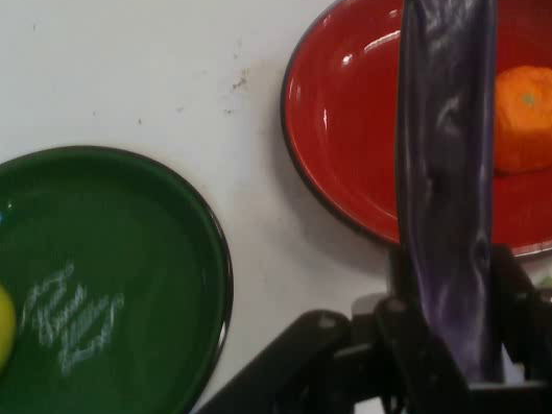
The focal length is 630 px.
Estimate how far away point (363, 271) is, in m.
0.396
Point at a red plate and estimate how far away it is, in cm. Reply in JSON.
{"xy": [344, 103], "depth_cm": 45.3}
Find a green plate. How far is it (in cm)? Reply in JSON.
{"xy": [115, 270], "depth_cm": 40.3}
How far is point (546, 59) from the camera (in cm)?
46.4
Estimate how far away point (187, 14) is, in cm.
51.3
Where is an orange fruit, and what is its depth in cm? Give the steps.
Pixel: (530, 119)
Opposite edges: (532, 66), (532, 171)
Span in the image = 171 - 66 = 105 px
Real span ≈ 6.7 cm
Depth = focal length * real span / span in the image = 630 * 6.7 / 105 = 40.2 cm
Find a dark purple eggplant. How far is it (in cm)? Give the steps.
Pixel: (447, 145)
Opposite edges: (395, 160), (492, 158)
Span in the image = sqrt((492 - 395)^2 + (160 - 158)^2) = 97 px
Real span ≈ 2.8 cm
Depth = focal length * real span / span in the image = 630 * 2.8 / 97 = 18.2 cm
